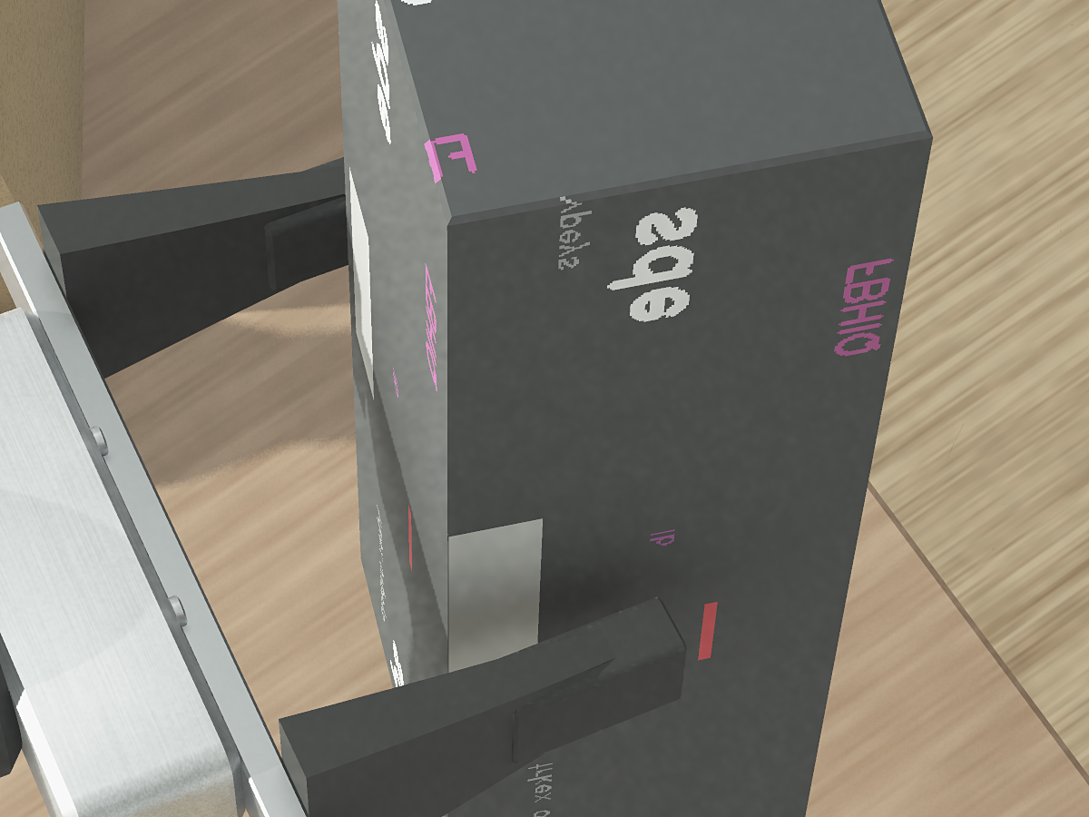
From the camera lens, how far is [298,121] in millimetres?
982

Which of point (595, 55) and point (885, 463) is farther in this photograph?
point (885, 463)

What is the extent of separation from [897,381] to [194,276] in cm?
135.0

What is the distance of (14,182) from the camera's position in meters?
0.86

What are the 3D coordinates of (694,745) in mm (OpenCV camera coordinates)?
(26, 58, 604)

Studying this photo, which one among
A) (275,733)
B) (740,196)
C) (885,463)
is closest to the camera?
(740,196)

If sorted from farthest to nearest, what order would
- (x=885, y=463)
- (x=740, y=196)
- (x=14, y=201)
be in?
(x=885, y=463) > (x=14, y=201) > (x=740, y=196)

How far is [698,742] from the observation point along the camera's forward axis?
0.60 meters

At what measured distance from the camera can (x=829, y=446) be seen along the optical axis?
1.740 ft

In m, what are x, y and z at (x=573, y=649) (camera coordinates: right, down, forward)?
(0.005, 0.037, 0.534)

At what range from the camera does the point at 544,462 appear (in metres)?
0.52

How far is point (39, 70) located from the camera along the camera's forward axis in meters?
0.91

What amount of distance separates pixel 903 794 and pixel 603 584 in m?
0.40

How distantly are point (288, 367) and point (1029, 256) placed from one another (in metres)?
1.02

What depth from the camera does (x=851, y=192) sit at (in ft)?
1.56

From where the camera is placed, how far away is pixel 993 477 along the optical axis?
1.89 meters

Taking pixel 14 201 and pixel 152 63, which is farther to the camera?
pixel 152 63

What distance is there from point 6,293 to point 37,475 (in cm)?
40.0

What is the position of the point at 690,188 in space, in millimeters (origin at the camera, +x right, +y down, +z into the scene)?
(19, -29, 466)

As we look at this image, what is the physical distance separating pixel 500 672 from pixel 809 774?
113 mm

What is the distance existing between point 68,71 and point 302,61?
6.9cm

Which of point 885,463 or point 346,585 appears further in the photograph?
point 885,463

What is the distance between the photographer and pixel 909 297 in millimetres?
1920
